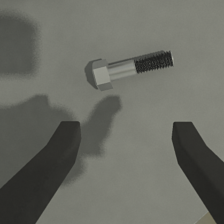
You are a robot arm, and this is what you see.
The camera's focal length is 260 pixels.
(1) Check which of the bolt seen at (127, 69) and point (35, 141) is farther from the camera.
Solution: point (35, 141)
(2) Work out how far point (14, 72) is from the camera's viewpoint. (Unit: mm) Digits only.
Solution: 203
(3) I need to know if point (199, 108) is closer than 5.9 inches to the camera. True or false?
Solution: False.
